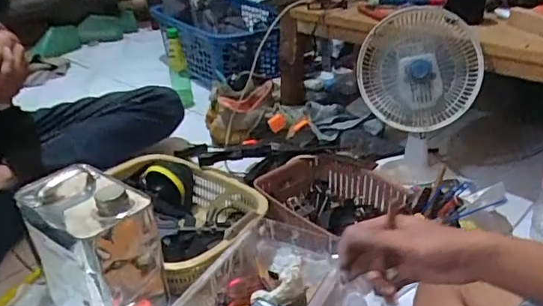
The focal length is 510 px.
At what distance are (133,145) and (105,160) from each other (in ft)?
0.228

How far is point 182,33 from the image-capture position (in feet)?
4.840

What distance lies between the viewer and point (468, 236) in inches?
19.15

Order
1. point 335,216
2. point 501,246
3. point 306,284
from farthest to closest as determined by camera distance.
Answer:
point 335,216, point 306,284, point 501,246

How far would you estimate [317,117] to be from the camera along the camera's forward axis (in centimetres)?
123.0

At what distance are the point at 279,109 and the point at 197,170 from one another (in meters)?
0.339

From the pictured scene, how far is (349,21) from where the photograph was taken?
115.3cm

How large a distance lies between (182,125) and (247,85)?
0.650 feet

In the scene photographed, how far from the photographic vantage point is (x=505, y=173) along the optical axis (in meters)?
1.086

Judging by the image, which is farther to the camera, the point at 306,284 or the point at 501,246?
the point at 306,284

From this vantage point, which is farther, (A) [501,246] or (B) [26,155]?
(B) [26,155]

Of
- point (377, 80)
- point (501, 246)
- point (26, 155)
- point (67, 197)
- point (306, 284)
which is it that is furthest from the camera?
point (26, 155)

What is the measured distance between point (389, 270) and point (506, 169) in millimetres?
677

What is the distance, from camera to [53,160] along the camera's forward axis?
113.3 cm

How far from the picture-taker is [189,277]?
0.777 meters

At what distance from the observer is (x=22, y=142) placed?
1087mm

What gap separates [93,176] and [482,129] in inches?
38.18

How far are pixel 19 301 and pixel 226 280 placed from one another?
33.2cm

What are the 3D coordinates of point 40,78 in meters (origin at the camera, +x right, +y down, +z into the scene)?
(-0.757, -0.244, 1.724)

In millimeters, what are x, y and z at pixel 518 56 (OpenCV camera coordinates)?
(436, -170, 878)

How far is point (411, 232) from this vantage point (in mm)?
498

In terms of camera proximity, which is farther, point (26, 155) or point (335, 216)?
point (26, 155)

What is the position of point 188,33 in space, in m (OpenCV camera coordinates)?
(-0.237, -0.342, 1.482)
